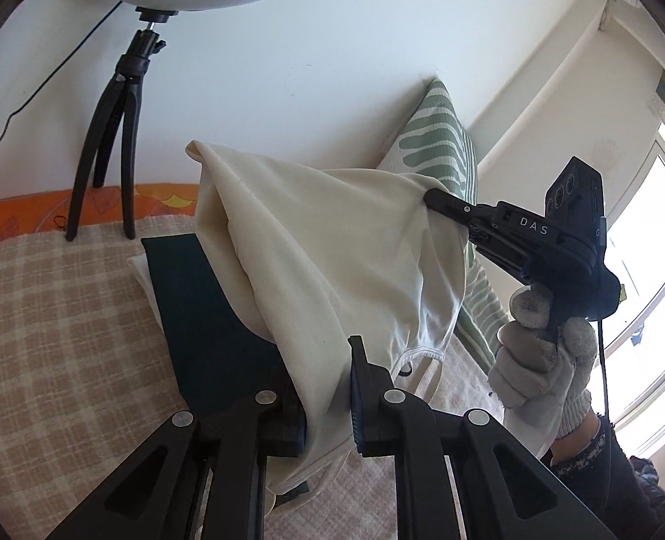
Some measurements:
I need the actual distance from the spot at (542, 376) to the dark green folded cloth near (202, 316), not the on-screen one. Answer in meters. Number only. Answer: 0.236
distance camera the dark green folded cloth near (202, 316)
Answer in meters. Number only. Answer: 0.159
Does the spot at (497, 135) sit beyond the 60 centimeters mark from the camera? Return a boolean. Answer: True
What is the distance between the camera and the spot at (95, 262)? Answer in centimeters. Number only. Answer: 16.8
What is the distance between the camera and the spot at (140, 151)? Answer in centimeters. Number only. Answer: 23.8
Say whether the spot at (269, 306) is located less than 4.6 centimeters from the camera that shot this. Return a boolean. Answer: False
